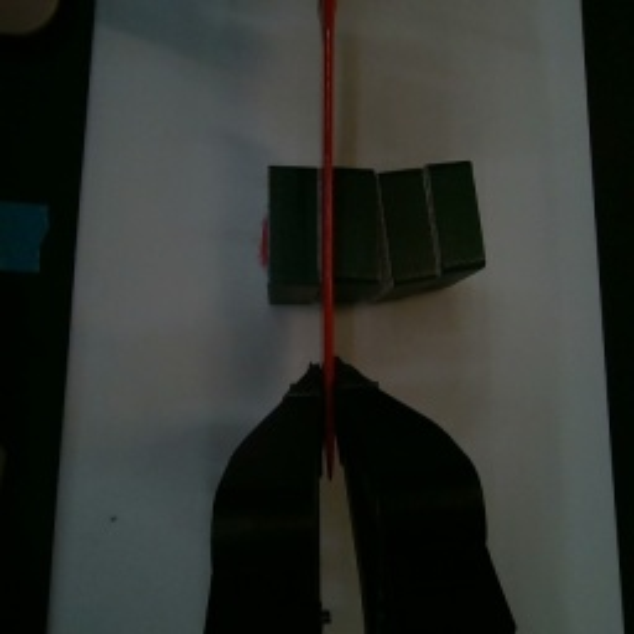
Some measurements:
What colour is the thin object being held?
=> It is red.
Point (546, 424) vs the dark-green sushi roll seen at (397, 229): is the first one nearer the camera?
=> no
Let me check the distance from the white cutting board seen at (174, 248) to point (484, 199). (Unit: millimetres) Leave out the unit.
=> 136
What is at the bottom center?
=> Black gripper fingers
Estimate the distance from the camera to the white cutting board seen at (174, 248). (Unit: millimetres) Leave out the unit.
=> 154
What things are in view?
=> A black gripper, a thin red object, a dark green sliced block, a white board and a piece of blue material at the left edge.
